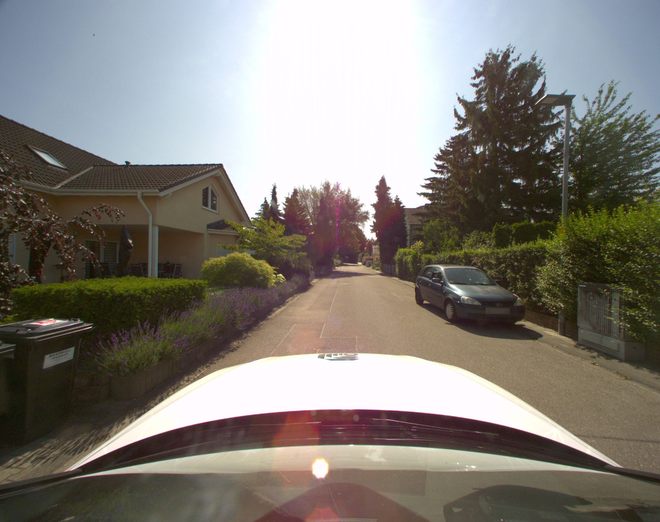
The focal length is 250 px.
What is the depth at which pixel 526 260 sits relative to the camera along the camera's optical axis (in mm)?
6554

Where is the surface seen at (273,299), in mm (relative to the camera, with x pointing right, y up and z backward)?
(-1708, -1100, -6929)

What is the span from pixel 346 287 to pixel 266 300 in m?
7.62

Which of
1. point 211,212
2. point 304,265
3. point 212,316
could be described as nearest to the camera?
point 212,316

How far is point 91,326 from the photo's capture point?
2442 mm

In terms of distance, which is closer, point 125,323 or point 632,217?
point 125,323

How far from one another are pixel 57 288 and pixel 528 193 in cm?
2381

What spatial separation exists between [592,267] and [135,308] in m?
7.40

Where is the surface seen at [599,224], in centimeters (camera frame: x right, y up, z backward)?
(498, 64, -464)

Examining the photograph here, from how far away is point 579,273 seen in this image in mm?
4863

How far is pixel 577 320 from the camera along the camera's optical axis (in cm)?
472

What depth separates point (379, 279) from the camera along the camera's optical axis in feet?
62.7

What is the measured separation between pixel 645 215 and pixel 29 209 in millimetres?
8683

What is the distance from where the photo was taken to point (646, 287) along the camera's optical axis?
3673 mm

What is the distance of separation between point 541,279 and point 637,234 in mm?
1947

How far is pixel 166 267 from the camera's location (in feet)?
40.6

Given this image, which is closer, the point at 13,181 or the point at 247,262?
the point at 13,181

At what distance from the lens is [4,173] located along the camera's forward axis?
158 inches

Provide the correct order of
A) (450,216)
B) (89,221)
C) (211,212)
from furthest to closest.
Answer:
1. (450,216)
2. (211,212)
3. (89,221)

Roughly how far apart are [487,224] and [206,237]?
1936 cm

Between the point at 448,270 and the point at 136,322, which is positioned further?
the point at 448,270

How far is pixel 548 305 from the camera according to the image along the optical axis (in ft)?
19.0

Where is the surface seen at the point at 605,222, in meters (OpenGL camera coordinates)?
(4.89, 0.66, -4.47)
